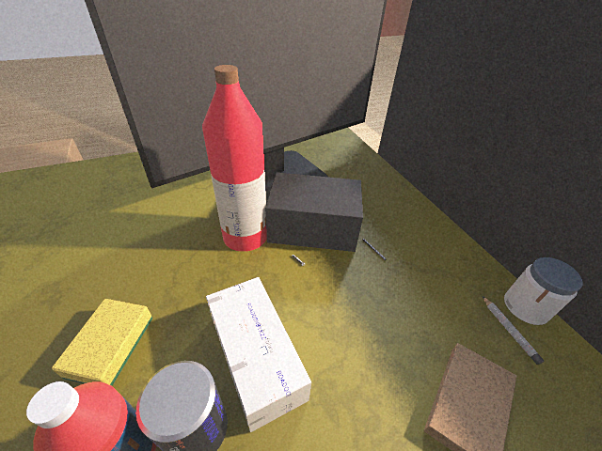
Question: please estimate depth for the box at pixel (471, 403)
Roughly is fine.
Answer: About 16 in.

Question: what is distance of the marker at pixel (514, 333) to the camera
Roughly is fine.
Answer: About 19 in.

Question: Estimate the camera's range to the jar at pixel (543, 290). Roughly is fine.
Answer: About 18 in.

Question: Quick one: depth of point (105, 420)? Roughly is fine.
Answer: About 11 in.

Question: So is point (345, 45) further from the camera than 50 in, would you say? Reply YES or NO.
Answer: NO.

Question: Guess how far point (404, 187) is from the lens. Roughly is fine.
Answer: About 30 in.

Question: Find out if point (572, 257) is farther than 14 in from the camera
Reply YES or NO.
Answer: YES.

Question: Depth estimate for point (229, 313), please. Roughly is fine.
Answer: About 17 in.

